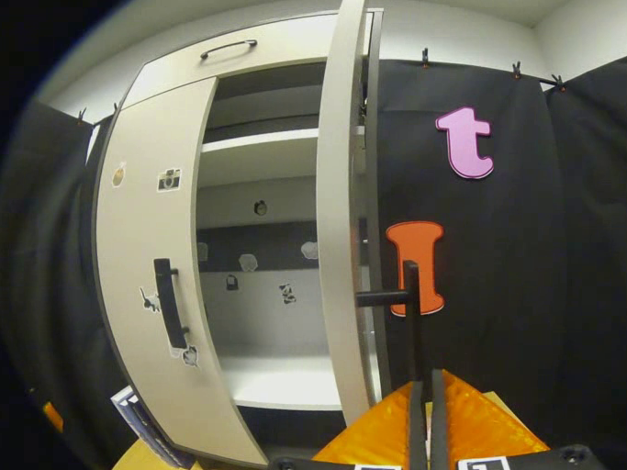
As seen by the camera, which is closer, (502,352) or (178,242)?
(178,242)

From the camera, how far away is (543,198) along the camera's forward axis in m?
0.711

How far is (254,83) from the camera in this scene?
440 mm

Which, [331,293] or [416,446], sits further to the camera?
[331,293]

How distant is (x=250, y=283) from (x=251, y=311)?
0.235 ft

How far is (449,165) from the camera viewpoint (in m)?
0.757

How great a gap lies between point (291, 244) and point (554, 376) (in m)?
1.020

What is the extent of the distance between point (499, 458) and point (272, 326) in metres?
0.627

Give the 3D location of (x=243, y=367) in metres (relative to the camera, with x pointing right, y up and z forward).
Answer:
(-0.156, -0.277, 0.512)

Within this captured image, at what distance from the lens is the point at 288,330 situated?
62.9 centimetres

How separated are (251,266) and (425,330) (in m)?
0.511

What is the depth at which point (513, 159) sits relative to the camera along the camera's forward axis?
735 millimetres

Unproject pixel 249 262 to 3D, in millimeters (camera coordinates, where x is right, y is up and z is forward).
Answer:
(-146, -66, 644)

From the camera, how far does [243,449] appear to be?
1.220ft

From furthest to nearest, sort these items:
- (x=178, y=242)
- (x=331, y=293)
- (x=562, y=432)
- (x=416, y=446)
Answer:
1. (x=562, y=432)
2. (x=178, y=242)
3. (x=331, y=293)
4. (x=416, y=446)

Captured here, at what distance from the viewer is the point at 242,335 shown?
64.0cm

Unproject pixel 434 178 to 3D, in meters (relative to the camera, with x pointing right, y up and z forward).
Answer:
(0.330, 0.186, 0.761)

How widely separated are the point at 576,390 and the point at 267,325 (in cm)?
102.0

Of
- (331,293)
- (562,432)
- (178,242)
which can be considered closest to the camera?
(331,293)

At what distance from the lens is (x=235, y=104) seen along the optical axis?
1.717 ft

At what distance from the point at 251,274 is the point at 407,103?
69.5cm

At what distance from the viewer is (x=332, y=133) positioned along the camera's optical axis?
127 mm
